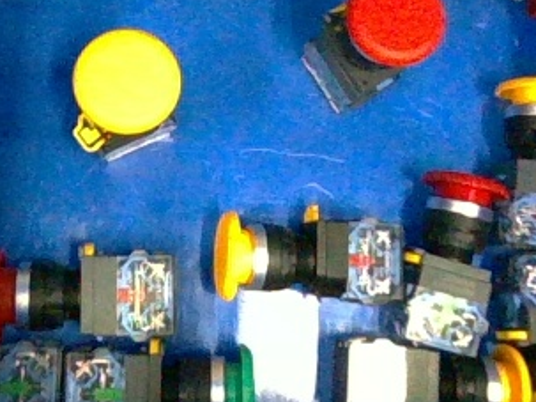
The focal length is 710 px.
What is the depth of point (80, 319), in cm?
27.4
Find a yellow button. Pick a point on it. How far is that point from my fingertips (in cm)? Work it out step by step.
Where the fingertips would meet: at (271, 336), depth ≈ 10.2 cm
Yellow button: at (126, 77), depth ≈ 25.0 cm
Ahead = object depth - fingertip depth = 25.0 - 10.2 = 14.8 cm
Right of the fingertips ≈ -3.8 cm
Down from the fingertips ≈ -6.0 cm
Distance = √(ahead² + right² + down²) = √(14.8² + (-3.8)² + (-6.0)²) = 16.4 cm
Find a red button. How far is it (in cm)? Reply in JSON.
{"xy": [397, 18], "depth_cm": 26.1}
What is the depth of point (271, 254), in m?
0.28
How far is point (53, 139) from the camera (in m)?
0.30
